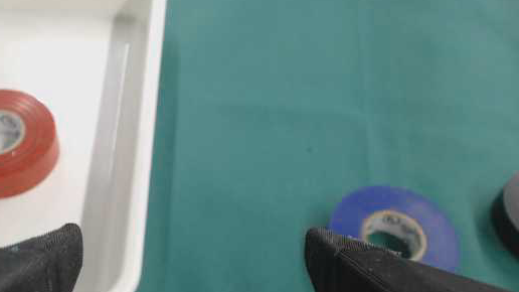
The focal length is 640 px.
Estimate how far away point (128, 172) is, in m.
0.37
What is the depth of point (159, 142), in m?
0.42
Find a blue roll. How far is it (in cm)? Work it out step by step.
Position in the image: (392, 210)
Edge pixels: (342, 200), (458, 242)
Span in the image = sqrt((458 - 342)**2 + (242 - 200)**2) = 123 px
Real span ~ 6.9 cm
Depth = focal length * real span / span in the image = 640 * 6.9 / 123 = 35.9 cm
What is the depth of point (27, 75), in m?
0.45
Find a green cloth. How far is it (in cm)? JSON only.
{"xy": [312, 90], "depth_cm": 45.4}
